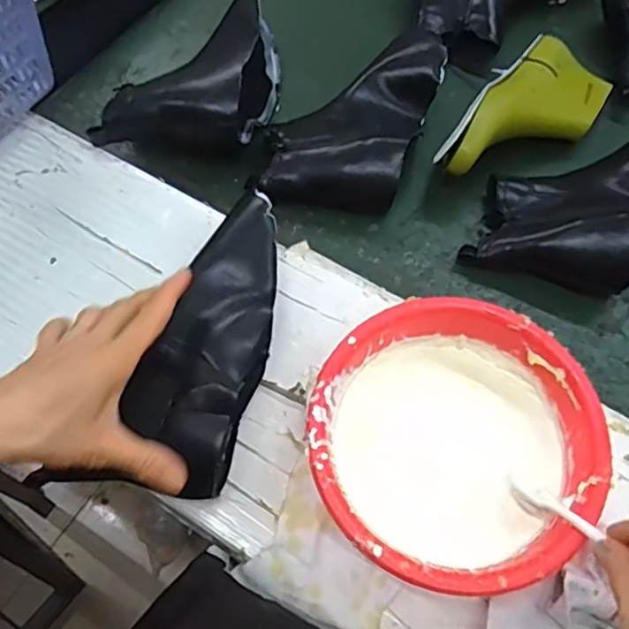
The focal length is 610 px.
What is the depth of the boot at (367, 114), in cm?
64.0
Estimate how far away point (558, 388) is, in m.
0.393
